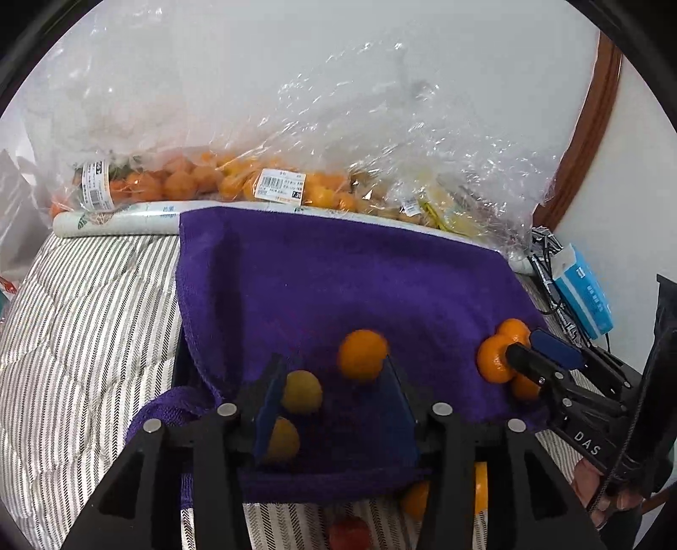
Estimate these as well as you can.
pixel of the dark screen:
no dark screen visible
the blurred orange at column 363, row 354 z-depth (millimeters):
148
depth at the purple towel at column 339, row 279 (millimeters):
226
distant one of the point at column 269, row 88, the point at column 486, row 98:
point at column 486, row 98
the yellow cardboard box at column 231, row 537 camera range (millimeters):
not in this picture
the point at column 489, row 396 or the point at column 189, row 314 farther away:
point at column 489, row 396
